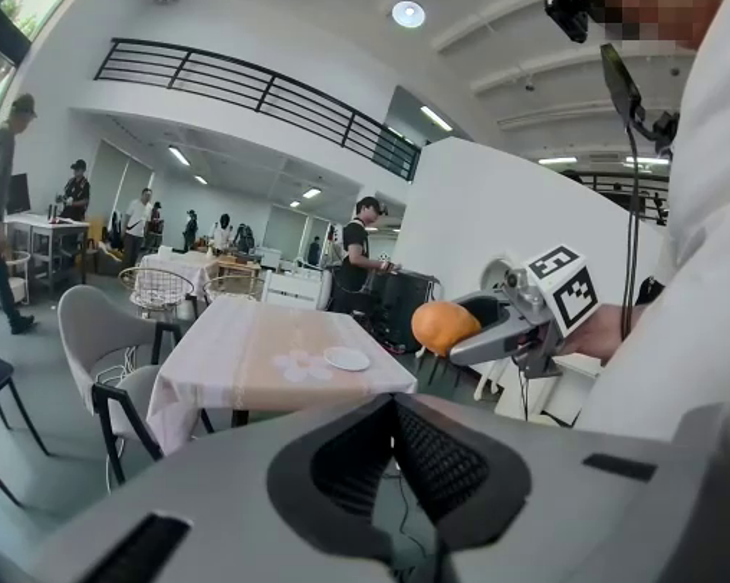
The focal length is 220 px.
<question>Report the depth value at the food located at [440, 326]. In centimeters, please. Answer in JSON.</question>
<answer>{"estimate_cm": 21.7}</answer>
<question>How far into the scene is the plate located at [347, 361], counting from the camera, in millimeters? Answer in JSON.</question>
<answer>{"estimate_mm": 681}</answer>
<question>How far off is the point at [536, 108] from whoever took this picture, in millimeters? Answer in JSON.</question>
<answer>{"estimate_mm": 3412}</answer>
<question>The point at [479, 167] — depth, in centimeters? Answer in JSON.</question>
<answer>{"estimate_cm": 271.1}</answer>
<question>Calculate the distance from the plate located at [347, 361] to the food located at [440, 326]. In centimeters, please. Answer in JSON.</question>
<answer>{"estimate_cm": 51.9}</answer>
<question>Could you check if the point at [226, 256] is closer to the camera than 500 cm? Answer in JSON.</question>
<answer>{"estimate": true}</answer>
